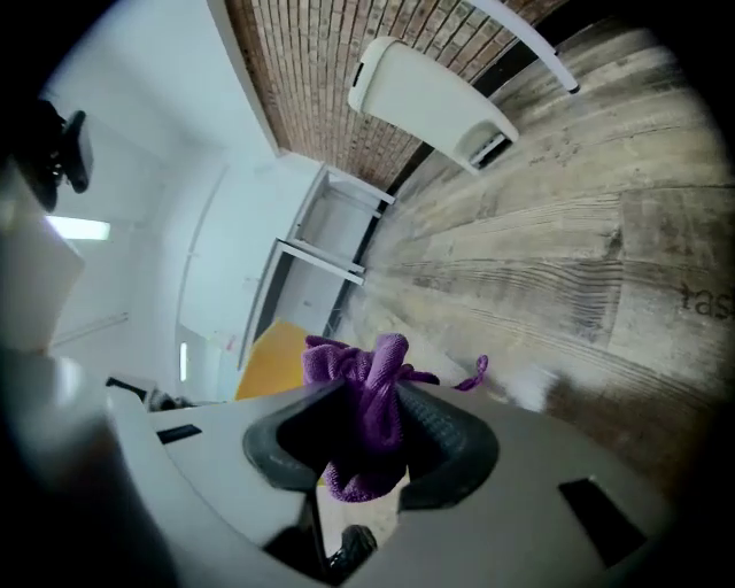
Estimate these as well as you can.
How far away from the viewer does the cloth at [371, 386] sit?
Answer: 0.10 metres
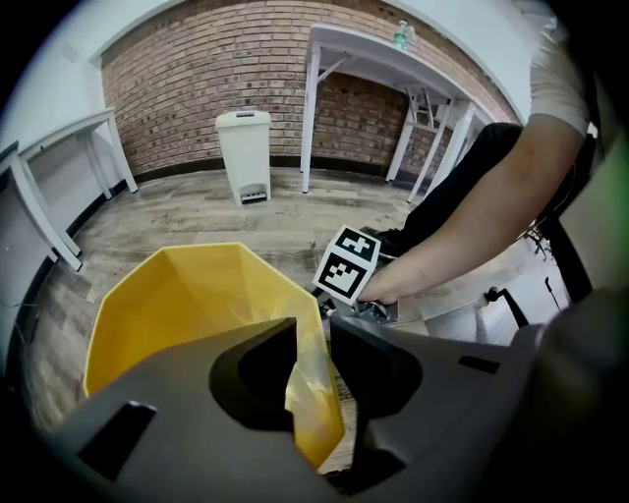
How far away from the viewer does the white pedal bin at [245, 152] sit?
Answer: 0.50 metres
